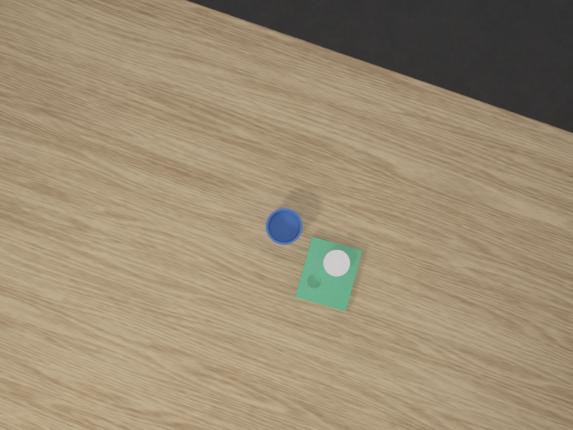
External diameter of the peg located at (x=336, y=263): 3.5 centimeters
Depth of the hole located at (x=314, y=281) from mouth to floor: 0.7 centimeters
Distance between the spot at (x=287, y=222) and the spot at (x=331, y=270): 8.8 centimeters
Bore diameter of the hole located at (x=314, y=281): 1.9 centimeters
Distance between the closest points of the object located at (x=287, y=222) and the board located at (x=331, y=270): 1.6 centimeters
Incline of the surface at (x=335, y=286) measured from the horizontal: 0 deg
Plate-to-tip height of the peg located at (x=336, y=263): 0.8 centimeters
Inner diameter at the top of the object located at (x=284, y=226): 4.3 centimeters
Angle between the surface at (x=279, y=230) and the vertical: 90 deg
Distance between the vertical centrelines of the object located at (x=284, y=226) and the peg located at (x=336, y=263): 8.6 centimeters
